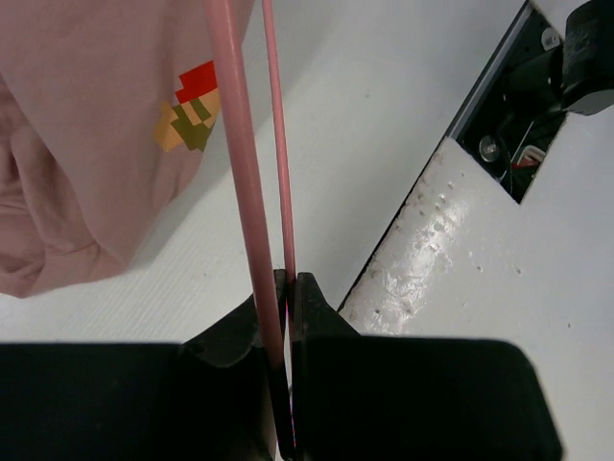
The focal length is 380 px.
Work out which of pixel [153, 183] and pixel [191, 302] is closer to the camera. Answer: Pixel [153, 183].
From the camera, how far is pixel [190, 355], in millimetres? Answer: 41 millimeters.
Could you estimate how far pixel [385, 233] is from the camera, in millimetres? Answer: 377 millimeters.
Is pixel [331, 285] less than 700 millimeters from the camera? (yes/no) Answer: Yes.
